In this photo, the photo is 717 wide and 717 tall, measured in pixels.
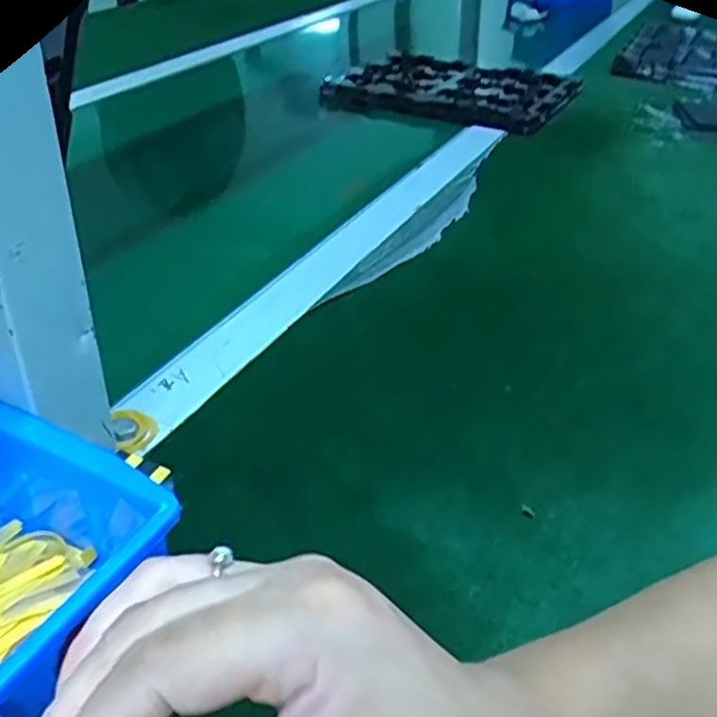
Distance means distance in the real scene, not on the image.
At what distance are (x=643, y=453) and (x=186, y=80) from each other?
1.32 m

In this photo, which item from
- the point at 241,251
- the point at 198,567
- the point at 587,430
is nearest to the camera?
the point at 198,567

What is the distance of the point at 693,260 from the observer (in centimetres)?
64.7

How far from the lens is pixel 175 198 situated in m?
1.62

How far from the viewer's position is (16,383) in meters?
0.32

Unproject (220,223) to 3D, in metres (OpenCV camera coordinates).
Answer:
(-0.306, -0.300, 1.669)

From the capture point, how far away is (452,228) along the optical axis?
0.63 m

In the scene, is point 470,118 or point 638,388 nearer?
point 638,388

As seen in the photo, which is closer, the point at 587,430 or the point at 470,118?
the point at 587,430

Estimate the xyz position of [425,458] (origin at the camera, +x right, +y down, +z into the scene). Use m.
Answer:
(0.037, 0.056, 0.416)

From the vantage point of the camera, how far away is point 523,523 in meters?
0.37

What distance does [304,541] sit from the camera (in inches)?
14.25

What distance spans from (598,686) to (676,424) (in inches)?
10.56

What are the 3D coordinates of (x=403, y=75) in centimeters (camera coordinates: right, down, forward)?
(6.0, -37.9, 101.0)

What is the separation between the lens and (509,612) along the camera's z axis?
329 millimetres

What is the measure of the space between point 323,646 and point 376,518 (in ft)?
0.70

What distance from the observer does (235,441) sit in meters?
0.41

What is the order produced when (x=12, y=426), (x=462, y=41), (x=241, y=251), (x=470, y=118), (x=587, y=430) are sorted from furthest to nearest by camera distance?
(x=462, y=41)
(x=241, y=251)
(x=470, y=118)
(x=587, y=430)
(x=12, y=426)

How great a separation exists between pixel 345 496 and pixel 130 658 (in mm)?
229

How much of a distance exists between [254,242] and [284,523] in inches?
53.51

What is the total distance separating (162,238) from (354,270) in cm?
120.5

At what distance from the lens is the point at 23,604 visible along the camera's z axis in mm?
303

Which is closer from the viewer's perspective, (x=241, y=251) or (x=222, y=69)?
(x=222, y=69)
